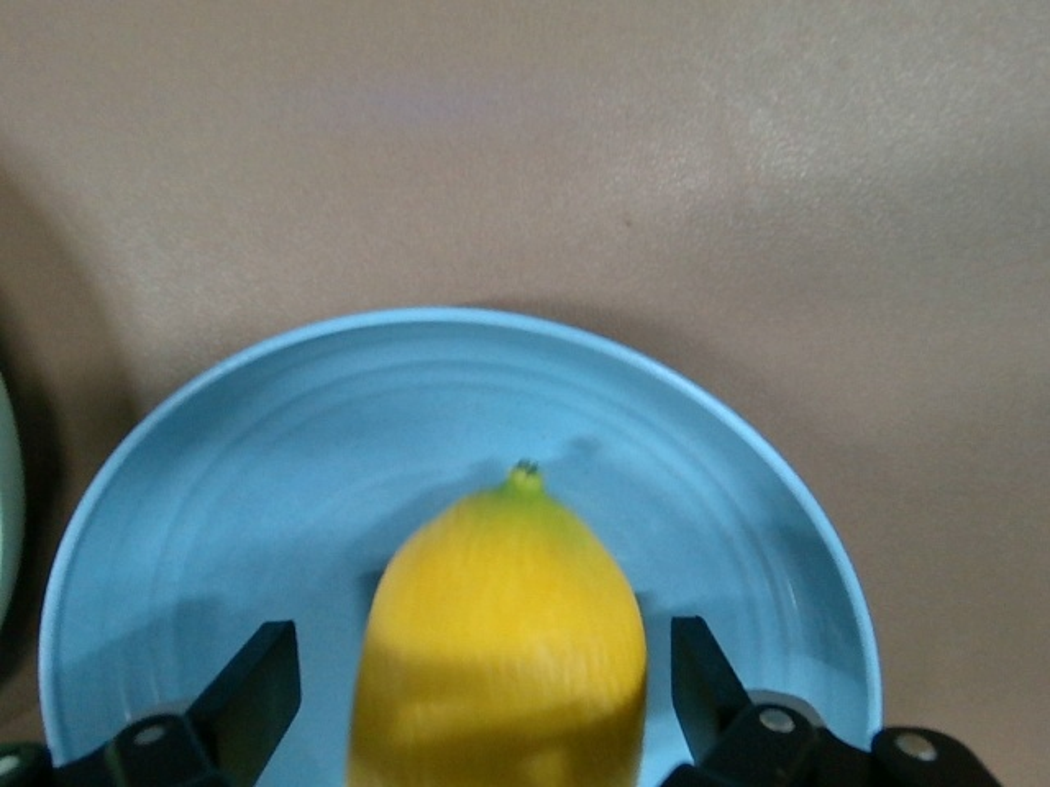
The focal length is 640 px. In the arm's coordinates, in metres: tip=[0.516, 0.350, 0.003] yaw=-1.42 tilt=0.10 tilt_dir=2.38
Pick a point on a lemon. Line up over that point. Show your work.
Lemon: at (501, 641)
Where the gripper would land: (487, 627)
Error right in the image ≈ 0.009 m
Error up in the image ≈ 0.022 m (measured in the arm's xy plane; from this camera angle, the point appears below the landing spot)
Image right, in the arm's axes = (cos(yaw), sin(yaw)) = (cos(-1.42), sin(-1.42)) = (0.150, -0.989)
Image up, in the arm's axes = (-sin(yaw), cos(yaw)) = (0.989, 0.150)
Move = error right × image right + error up × image up = 0.009 × (0.150, -0.989) + 0.022 × (0.989, 0.150) = (0.023, -0.006) m
New position = tip + move = (0.516, 0.350) + (0.023, -0.006) = (0.539, 0.344) m
Distance to move = √(0.023² + (-0.006)²) = 0.024 m
Lined up before the move (within 0.02 m)? 0.024 ≥ 0.02, so no
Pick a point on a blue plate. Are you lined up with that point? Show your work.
Blue plate: at (248, 494)
Where the gripper would land: (487, 627)
Error right in the image ≈ -0.062 m
Error up in the image ≈ 0.034 m
Image right, in the arm's axes = (cos(yaw), sin(yaw)) = (cos(-1.42), sin(-1.42)) = (0.150, -0.989)
Image up, in the arm's axes = (-sin(yaw), cos(yaw)) = (0.989, 0.150)
Move = error right × image right + error up × image up = -0.062 × (0.150, -0.989) + 0.034 × (0.989, 0.150) = (0.024, 0.066) m
New position = tip + move = (0.516, 0.350) + (0.024, 0.066) = (0.540, 0.416) m
Distance to move = √(0.024² + 0.066²) = 0.070 m
Lined up (within 0.02 m)? 0.070 ≥ 0.02, so no
